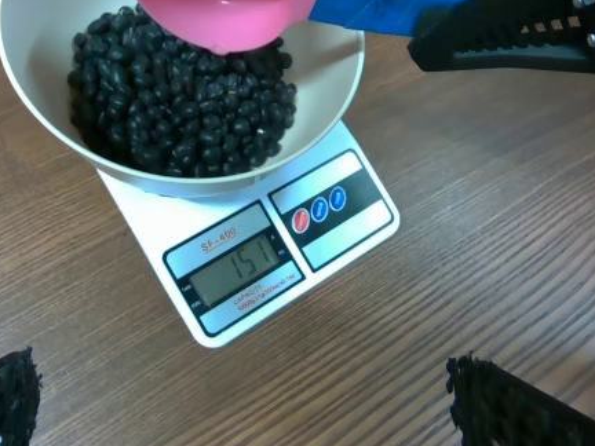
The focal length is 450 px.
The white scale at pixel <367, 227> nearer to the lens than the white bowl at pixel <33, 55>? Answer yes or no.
No.
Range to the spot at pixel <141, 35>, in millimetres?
Close to 241 mm.
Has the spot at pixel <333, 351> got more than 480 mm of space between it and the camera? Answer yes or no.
No.
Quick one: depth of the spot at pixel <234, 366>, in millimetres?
Estimated at 262 mm.
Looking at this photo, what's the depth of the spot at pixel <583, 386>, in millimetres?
317 mm, roughly.
